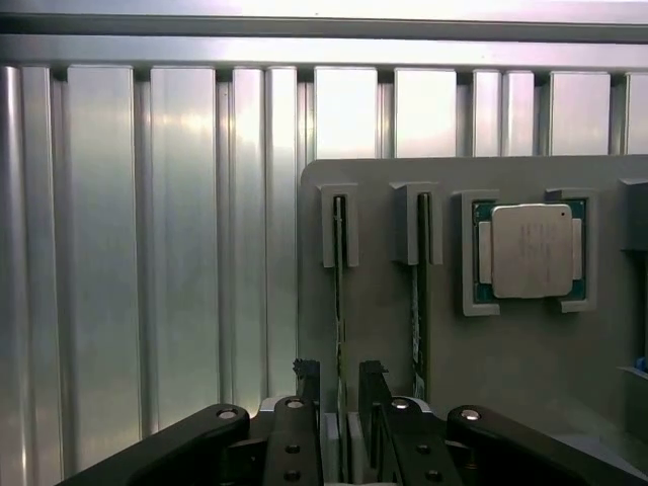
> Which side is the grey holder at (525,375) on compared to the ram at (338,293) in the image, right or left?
right
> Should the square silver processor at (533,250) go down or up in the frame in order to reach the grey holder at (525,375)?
down
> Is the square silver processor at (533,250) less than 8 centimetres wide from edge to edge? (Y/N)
Y
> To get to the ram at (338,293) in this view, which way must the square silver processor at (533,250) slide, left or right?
left
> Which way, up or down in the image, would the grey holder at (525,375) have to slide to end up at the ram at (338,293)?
up
